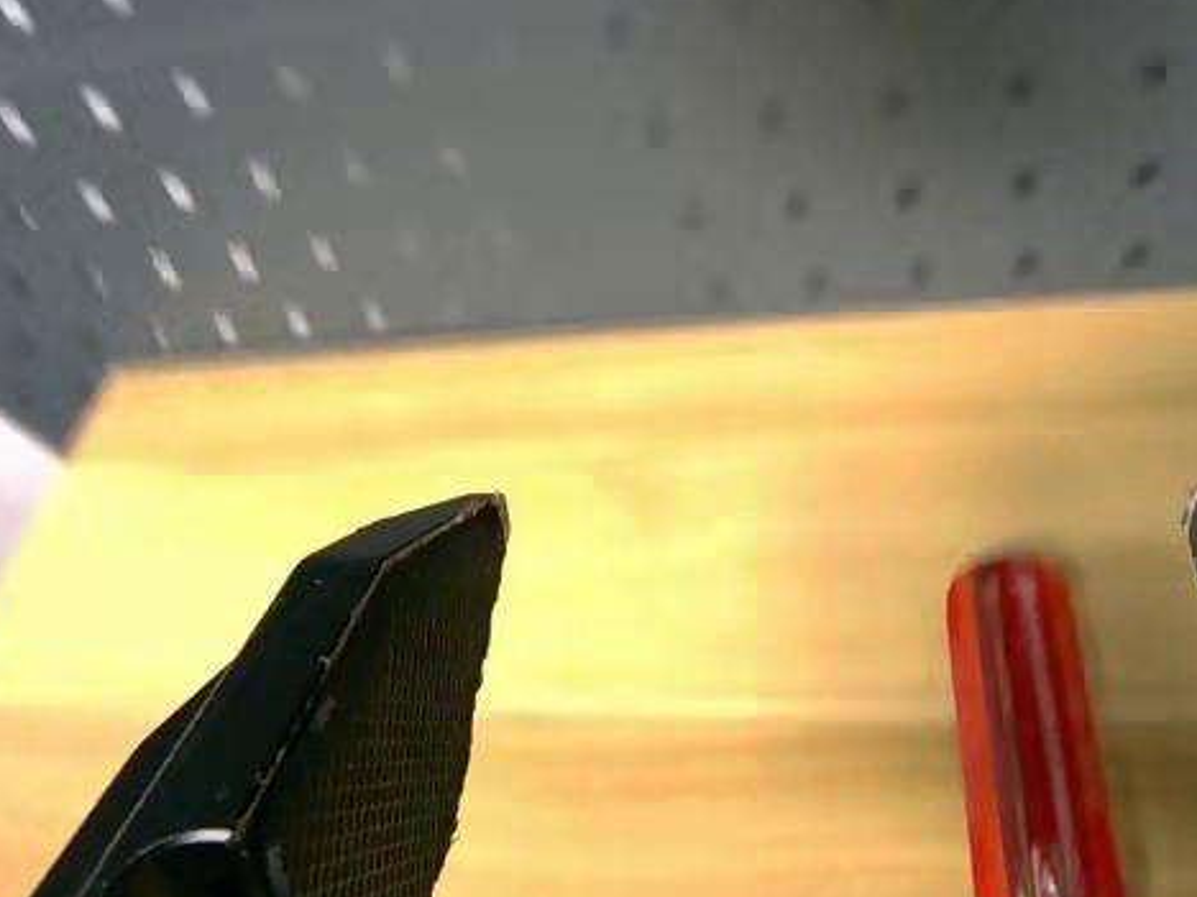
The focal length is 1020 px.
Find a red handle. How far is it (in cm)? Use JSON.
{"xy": [1026, 770], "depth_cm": 17.9}
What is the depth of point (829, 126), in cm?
22.4
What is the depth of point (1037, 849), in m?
0.171
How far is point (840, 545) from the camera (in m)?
0.221
